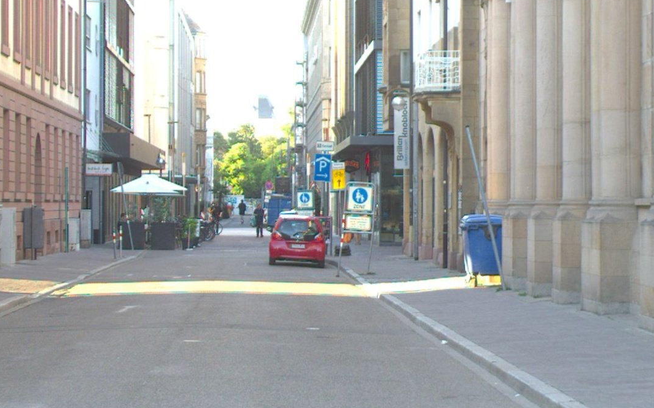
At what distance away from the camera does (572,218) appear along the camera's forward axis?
34.5m

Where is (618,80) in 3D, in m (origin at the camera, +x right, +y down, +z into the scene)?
(3.98, -1.69, 28.77)

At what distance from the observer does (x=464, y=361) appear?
67.2 ft

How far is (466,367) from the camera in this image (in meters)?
19.6

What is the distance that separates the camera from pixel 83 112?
7073 cm

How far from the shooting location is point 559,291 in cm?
3279

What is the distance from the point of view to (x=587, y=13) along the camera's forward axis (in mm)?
31819

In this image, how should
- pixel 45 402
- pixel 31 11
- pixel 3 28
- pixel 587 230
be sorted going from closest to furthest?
pixel 45 402 → pixel 587 230 → pixel 3 28 → pixel 31 11

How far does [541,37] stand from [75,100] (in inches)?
1249

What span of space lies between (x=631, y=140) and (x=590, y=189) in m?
3.75

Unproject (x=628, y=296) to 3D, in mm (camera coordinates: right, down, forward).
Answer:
(3988, 1222, 27867)

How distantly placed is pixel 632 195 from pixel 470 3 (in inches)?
961

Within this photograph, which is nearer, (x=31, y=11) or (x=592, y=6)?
(x=592, y=6)

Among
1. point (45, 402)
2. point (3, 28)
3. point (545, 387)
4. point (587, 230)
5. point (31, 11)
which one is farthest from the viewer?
point (31, 11)

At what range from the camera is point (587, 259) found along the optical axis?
3156cm

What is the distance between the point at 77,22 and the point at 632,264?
43802 millimetres

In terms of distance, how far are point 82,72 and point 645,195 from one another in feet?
147

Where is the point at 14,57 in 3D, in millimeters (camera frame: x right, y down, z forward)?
(-7848, -3657, 52817)

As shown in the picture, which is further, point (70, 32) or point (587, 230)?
point (70, 32)

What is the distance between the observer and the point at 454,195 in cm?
5933

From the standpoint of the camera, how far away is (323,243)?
2337 inches

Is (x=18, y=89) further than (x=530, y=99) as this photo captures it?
Yes

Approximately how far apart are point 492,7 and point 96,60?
30.8m
